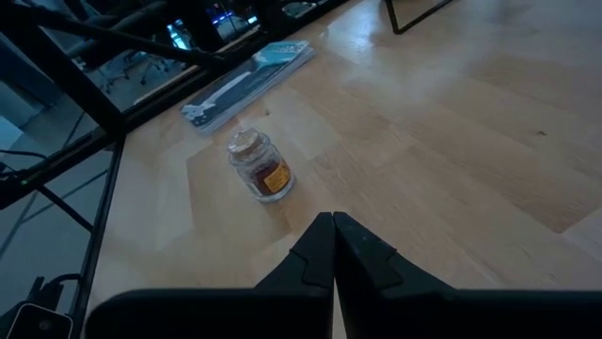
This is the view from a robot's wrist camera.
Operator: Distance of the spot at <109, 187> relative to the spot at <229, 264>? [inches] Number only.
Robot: 12.1
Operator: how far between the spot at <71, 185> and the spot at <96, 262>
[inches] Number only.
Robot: 10.8
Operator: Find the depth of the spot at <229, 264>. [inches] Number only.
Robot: 9.7
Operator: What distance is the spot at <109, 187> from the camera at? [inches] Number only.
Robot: 17.6
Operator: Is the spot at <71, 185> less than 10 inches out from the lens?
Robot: No.
